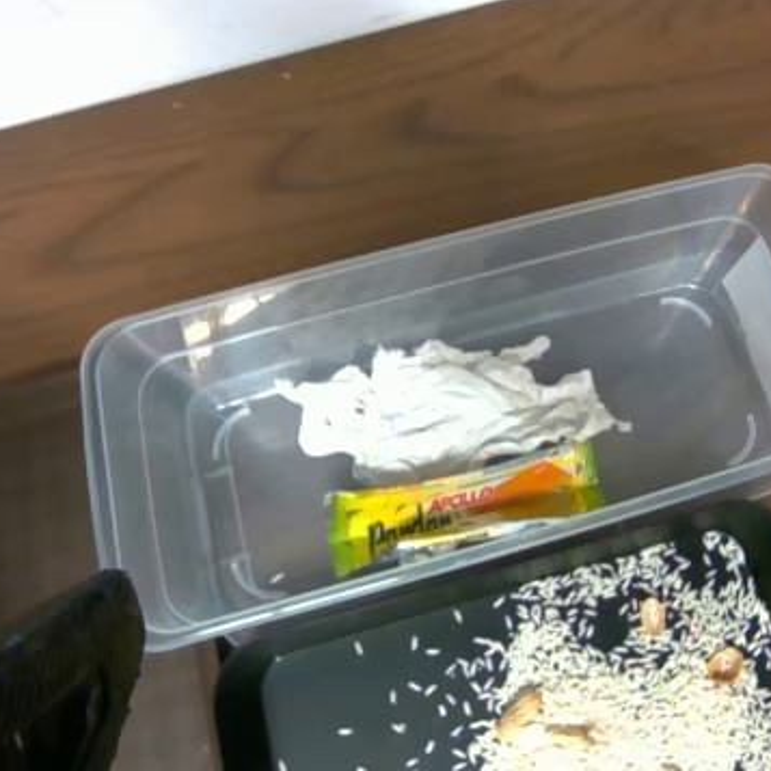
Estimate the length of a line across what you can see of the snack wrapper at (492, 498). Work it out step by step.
Physical span ≈ 13.4 cm
Edges: (331, 536), (596, 474)
Span in the image = √((596 − 331)² + (536 − 474)²) = 272 px
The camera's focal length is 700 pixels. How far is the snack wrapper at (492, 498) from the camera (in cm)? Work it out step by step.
Depth = focal length × physical span ÷ span in the image = 700 × 13.4 ÷ 272 = 34.5 cm
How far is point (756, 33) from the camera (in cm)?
48.9
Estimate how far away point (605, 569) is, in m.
0.36
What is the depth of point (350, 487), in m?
0.36
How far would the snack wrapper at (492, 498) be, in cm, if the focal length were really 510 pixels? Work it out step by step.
Depth = focal length × physical span ÷ span in the image = 510 × 13.4 ÷ 272 = 25.1 cm
